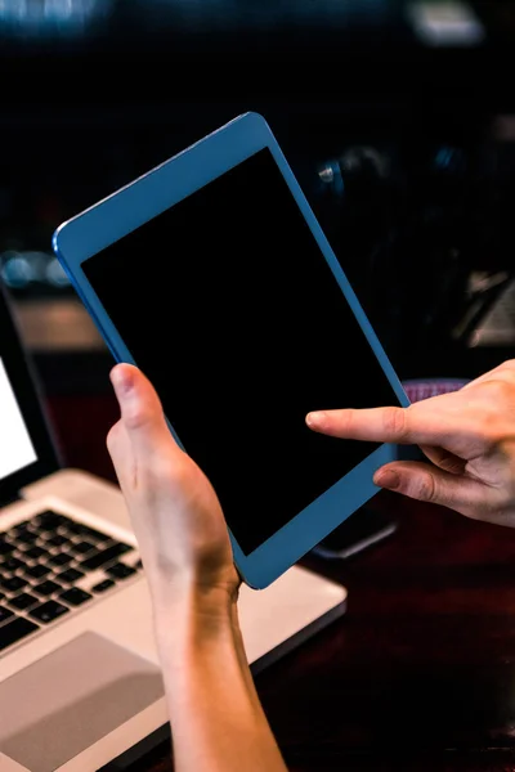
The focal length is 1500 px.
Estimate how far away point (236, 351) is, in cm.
71.0
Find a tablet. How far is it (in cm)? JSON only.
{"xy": [238, 336], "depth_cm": 71.2}
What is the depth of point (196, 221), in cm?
70.3
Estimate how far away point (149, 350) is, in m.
0.674
